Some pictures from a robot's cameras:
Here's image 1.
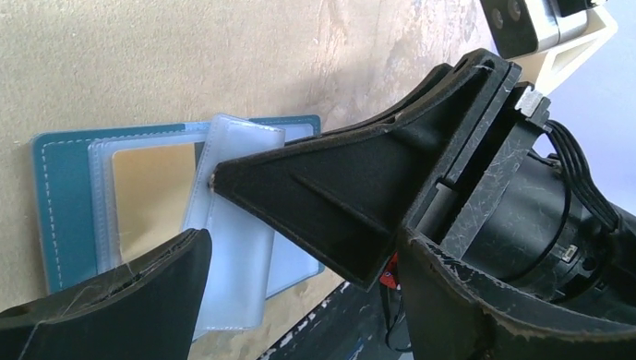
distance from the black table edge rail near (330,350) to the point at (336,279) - 2.0 in
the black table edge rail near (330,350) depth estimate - 11.5 in
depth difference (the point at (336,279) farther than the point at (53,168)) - 6.3 in
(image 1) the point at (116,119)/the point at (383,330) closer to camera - the point at (116,119)
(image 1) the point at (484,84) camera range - 5.6 in
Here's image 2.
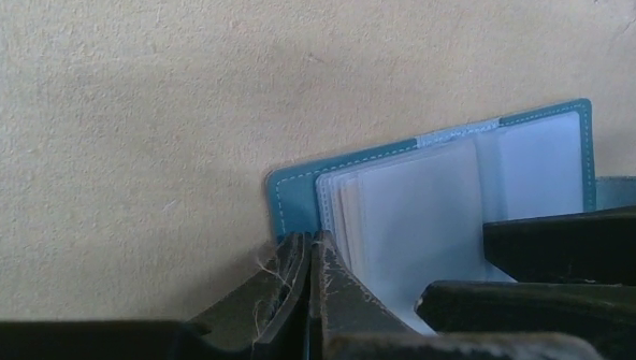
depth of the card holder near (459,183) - 7.1 in
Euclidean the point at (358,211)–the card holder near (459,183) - 1.8 in
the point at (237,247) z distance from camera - 5.8 in
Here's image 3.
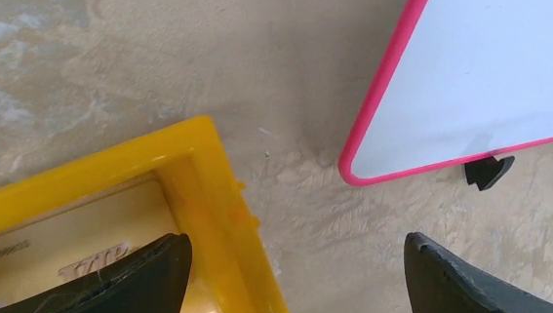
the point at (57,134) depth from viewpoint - 7.5 in
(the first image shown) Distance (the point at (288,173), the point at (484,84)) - 3.2 in
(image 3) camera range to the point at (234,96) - 8.8 in
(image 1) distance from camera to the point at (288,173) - 6.2 in
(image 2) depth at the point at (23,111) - 4.6 in
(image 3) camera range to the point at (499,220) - 12.6 in
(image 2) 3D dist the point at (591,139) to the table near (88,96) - 8.4 in
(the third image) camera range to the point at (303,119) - 9.5 in
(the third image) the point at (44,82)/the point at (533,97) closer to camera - the point at (44,82)
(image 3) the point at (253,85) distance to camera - 9.0 in
